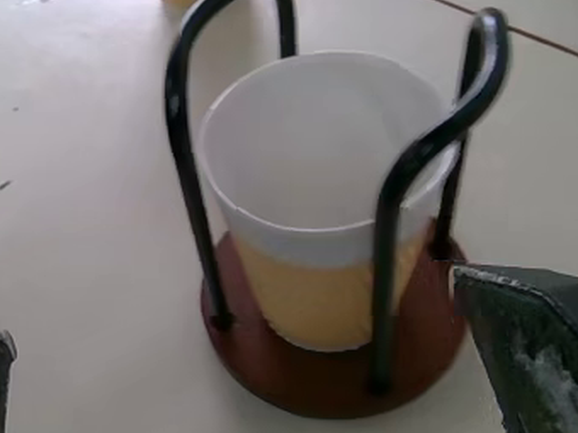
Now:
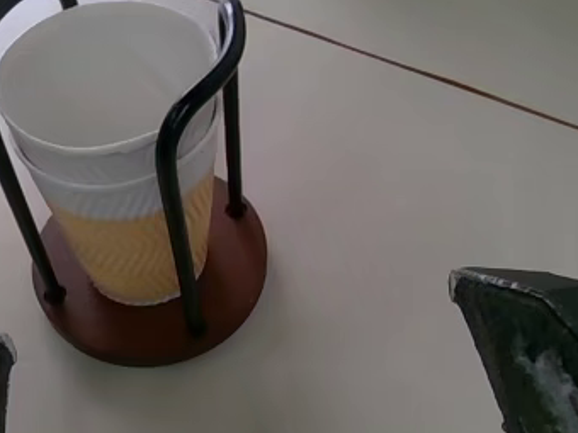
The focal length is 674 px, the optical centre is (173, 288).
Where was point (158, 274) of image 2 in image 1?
[345, 320]
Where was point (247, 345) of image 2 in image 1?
[435, 411]
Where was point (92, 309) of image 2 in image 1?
[261, 344]
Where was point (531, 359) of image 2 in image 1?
on the gripper
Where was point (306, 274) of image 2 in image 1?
hidden
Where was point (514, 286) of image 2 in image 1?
on the gripper
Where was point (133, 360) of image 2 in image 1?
[301, 409]
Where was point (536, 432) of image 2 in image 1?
on the gripper
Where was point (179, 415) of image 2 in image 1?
out of view
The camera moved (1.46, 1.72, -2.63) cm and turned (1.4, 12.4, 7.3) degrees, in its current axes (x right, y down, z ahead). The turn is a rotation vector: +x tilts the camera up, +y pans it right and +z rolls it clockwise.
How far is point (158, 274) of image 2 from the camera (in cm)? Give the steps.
In image 1: (345, 320)
Lens distortion: small
Without the rotation = (345, 320) rotated by (-1.4, -12.4, -7.3) degrees = (200, 323)
Disparity in y = 323 - 274 = 49 px
Pixels from centre = 323 - 288 = 35 px
Depth = (focal length × move down - pixels from centre × move ahead) / disparity = (674 × 1.72 - 35 × (-2.63)) / 49 = (1159.28 - (-92.05)) / 49 = 1251.33 / 49 = 25.5 cm
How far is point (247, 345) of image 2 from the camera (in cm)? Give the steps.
In image 1: (435, 411)
Lens distortion: small
Without the rotation = (435, 411) rotated by (-1.4, -12.4, -7.3) degrees = (292, 397)
Disparity in y = 397 - 345 = 52 px
Pixels from centre = 397 - 288 = 109 px
Depth = (focal length × move down - pixels from centre × move ahead) / disparity = (674 × 1.72 - 109 × (-2.63)) / 52 = (1159.28 - (-286.67)) / 52 = 1445.95 / 52 = 27.8 cm
